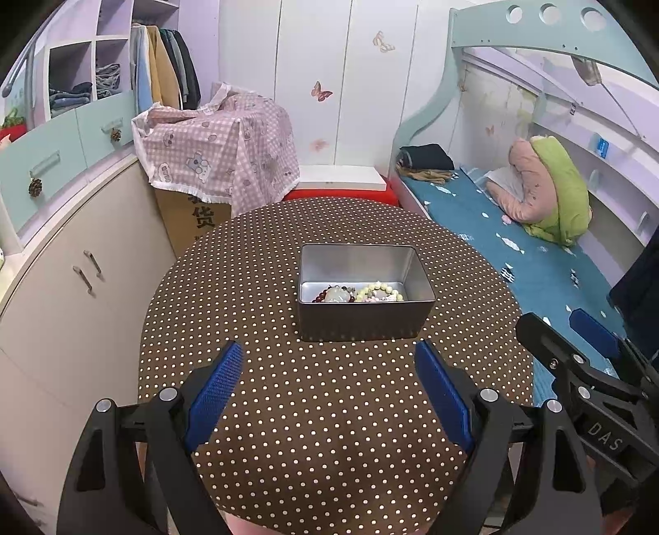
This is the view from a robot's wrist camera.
How far should the jaws open to grab the rectangular metal tin? Answer in centimeters.
=> 11.7 cm.
Estimate depth: the rectangular metal tin. Answer in centimeters.
=> 26.8 cm.
What's the camera depth reading for the round brown polka-dot table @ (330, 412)? Answer in centimeters.
=> 22.7 cm.
Of the pale pendant and the blue cover, which one is farther from the camera?
=> The blue cover.
